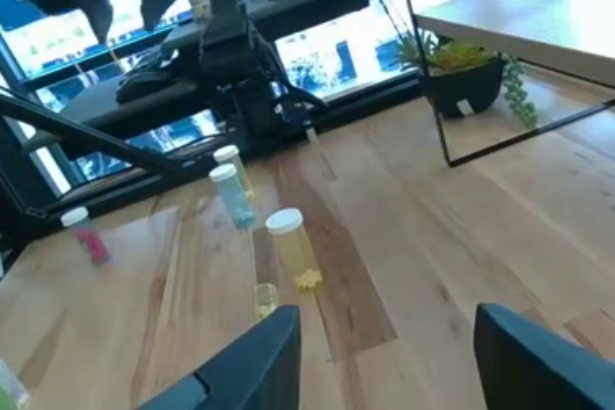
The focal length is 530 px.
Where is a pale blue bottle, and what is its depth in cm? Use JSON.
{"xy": [225, 173], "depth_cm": 53.1}
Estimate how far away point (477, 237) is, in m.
0.404
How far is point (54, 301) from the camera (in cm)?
53.6
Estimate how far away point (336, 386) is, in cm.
31.4
